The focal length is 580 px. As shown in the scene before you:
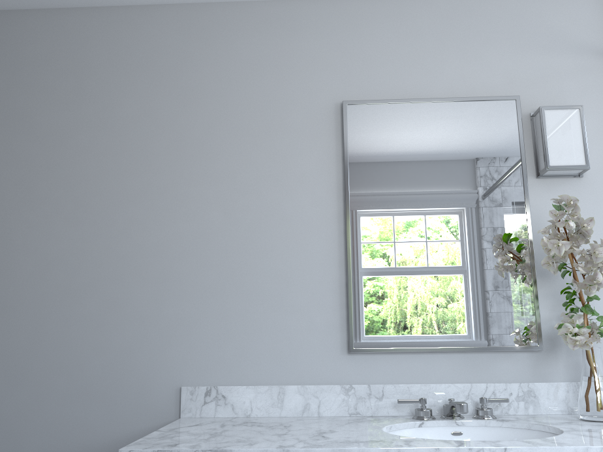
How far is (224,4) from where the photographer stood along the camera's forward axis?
2.43 m

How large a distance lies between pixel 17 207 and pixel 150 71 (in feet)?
2.49

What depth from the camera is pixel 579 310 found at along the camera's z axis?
2034 mm

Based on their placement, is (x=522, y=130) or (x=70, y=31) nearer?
(x=522, y=130)

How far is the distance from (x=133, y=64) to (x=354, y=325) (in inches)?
54.8

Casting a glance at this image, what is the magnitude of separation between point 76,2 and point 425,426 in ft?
7.09

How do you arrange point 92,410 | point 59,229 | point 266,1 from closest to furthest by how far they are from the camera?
point 92,410, point 59,229, point 266,1

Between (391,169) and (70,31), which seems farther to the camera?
(70,31)

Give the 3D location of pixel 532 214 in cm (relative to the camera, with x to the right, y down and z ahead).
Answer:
(88, -4, 219)

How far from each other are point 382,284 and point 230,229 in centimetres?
62

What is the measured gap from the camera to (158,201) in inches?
89.7

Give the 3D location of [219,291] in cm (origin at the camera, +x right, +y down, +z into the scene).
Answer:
(-31, 25, 220)

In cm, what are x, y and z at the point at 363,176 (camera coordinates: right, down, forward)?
(24, -19, 223)

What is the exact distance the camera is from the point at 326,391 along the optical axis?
209cm

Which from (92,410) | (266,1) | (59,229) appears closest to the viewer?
(92,410)

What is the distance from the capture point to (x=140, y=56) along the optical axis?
241 centimetres

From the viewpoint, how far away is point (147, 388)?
7.02 feet

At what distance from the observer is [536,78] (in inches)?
90.5

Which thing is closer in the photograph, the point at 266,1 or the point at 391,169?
the point at 391,169

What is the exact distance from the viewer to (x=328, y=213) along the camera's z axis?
88.0 inches

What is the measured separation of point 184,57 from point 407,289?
1304mm

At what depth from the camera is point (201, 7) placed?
2436 mm

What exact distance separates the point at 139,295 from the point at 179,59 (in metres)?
0.98
